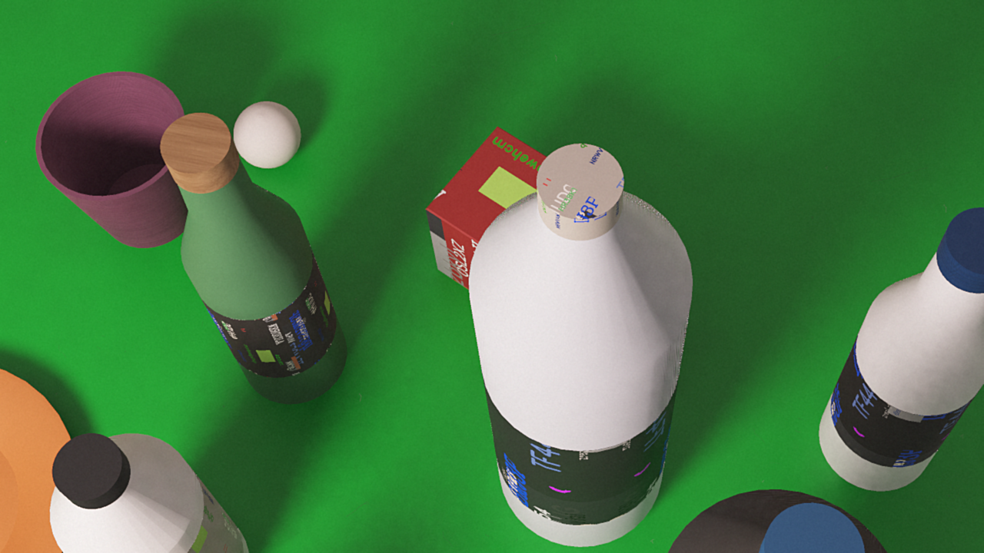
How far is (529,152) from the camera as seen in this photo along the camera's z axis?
2.522ft

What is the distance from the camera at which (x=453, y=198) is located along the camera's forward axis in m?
0.759

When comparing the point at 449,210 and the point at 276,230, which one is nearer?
the point at 276,230

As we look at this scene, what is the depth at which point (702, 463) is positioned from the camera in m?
0.764

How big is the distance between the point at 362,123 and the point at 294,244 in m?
0.216

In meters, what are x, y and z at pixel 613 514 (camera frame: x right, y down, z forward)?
(0.060, 0.119, 0.704)

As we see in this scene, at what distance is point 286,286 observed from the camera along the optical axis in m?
0.676

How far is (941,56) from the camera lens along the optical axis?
2.850 ft

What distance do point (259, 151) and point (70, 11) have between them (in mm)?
192

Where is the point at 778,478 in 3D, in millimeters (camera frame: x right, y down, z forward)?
(153, 108, 758)

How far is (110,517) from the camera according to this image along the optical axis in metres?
0.615

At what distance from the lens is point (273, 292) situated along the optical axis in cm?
67.2

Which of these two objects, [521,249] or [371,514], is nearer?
[521,249]

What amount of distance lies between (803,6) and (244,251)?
16.66 inches

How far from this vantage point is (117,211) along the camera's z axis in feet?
2.560

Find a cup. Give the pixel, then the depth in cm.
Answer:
(115,156), 84.7 cm

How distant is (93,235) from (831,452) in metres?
0.445

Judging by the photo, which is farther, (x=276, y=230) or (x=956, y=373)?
(x=276, y=230)
